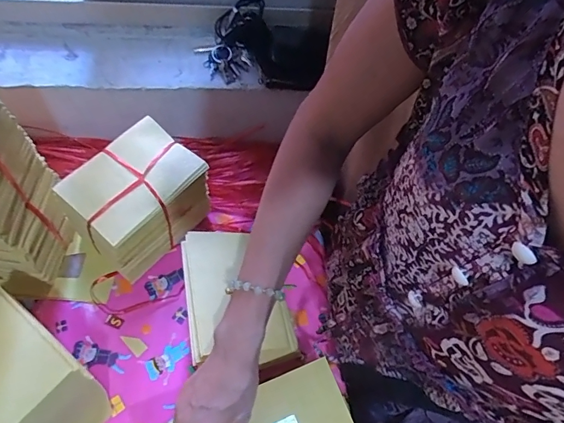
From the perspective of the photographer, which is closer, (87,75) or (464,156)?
(464,156)

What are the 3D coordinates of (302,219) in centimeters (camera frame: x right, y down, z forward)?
(2.0, 0.8, 39.9)

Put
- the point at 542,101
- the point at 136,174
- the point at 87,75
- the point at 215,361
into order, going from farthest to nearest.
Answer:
1. the point at 87,75
2. the point at 136,174
3. the point at 215,361
4. the point at 542,101

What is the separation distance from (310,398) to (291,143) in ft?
0.91

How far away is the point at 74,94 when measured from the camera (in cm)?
64.7

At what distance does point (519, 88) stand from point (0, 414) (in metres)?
0.49

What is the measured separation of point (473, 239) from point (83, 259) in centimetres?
56.8

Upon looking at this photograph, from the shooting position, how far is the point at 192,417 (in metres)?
0.38

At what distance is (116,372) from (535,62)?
0.56m

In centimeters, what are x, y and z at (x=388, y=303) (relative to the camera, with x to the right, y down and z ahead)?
(8.5, 7.3, 33.5)

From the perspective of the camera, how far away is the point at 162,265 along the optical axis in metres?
0.63

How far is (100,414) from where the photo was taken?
1.690ft

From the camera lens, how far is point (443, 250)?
0.26 m

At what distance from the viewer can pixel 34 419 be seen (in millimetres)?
413

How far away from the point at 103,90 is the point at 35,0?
0.18 meters

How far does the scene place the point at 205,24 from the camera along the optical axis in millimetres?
660

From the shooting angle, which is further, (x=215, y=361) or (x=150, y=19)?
(x=150, y=19)

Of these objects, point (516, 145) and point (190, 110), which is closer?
point (516, 145)

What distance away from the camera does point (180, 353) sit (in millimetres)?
573

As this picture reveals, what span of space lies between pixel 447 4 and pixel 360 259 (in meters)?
0.22

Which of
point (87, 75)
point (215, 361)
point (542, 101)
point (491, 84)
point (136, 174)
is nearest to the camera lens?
point (542, 101)

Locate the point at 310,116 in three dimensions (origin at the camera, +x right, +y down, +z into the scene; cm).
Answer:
(2.6, -8.8, 38.8)

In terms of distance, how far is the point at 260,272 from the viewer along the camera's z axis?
39.8 centimetres
